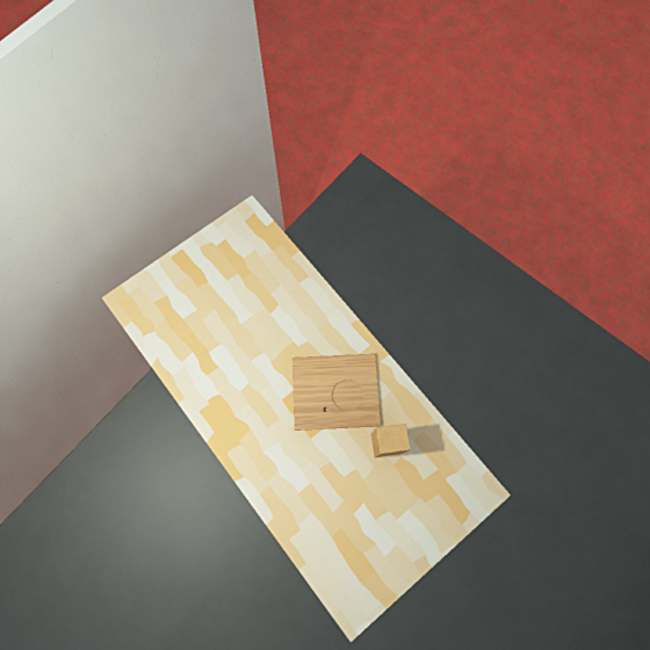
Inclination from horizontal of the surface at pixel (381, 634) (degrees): 0
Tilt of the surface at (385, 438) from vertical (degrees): 90
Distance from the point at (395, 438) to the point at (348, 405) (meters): 0.120
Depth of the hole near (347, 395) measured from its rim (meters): 0.004
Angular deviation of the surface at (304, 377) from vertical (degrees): 90
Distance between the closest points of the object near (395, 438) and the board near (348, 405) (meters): 0.010
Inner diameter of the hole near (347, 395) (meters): 0.050
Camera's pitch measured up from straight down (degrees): 17
